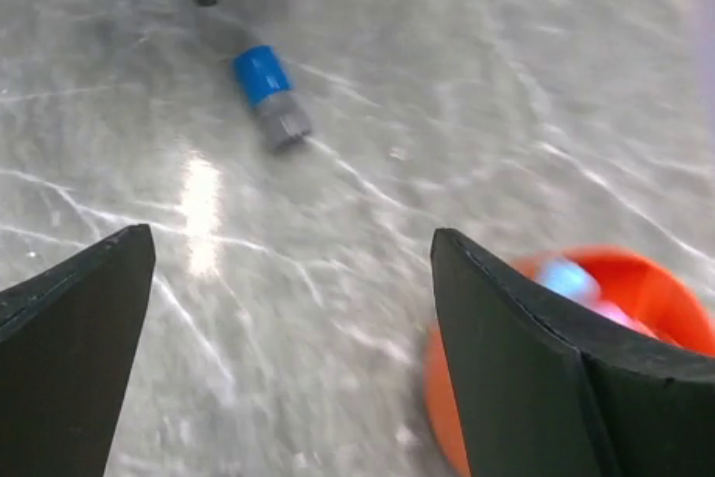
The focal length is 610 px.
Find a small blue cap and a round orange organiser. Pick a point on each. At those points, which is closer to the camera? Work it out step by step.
Small blue cap: pixel (258, 69), depth ≈ 37.0 cm
Round orange organiser: pixel (634, 285), depth ≈ 33.3 cm
Compare the depths: 33.3 < 37.0
Closer to the camera: round orange organiser
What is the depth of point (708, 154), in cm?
47.9
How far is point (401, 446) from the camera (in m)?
0.366
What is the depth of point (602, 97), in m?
0.465
